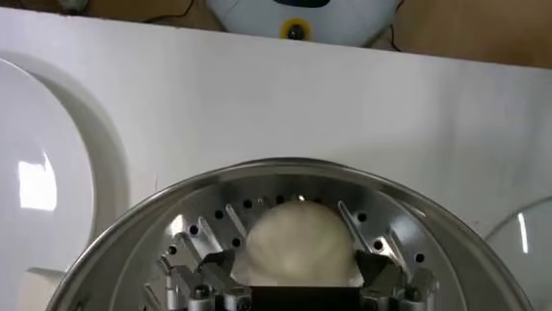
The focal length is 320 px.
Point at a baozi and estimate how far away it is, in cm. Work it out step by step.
Location: (295, 239)
Edges: (245, 243), (354, 243)
Apparent size = 354 - 245 = 109 px
True size ~ 7.2 cm
Distance from the camera = focal length * true size / apparent size = 320 * 7.2 / 109 = 21.1 cm
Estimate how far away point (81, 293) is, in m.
0.186
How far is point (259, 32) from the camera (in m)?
0.875
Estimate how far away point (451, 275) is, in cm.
23.7
